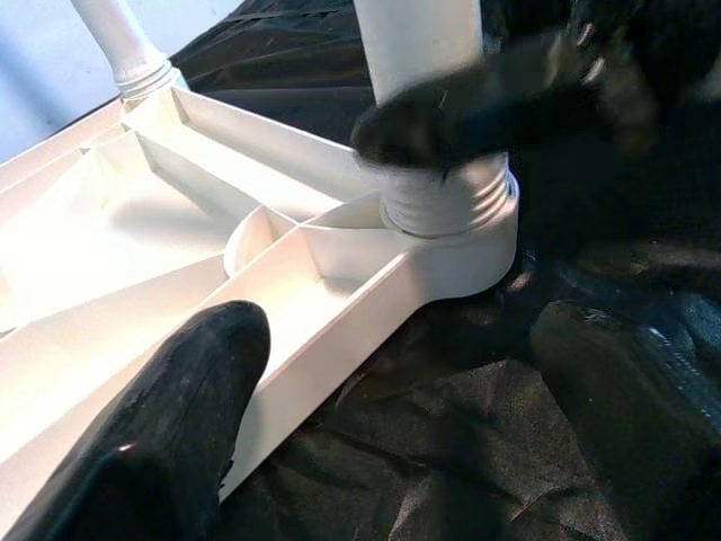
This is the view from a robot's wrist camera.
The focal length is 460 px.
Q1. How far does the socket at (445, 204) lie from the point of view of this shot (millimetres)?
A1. 144 mm

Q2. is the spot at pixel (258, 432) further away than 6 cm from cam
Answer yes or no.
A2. Yes

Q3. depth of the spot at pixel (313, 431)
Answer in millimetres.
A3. 155 mm

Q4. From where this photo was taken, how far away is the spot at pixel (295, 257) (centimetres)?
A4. 17.6 cm

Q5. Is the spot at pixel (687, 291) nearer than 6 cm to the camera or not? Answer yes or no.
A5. No

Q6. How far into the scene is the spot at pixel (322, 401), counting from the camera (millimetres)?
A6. 155 mm

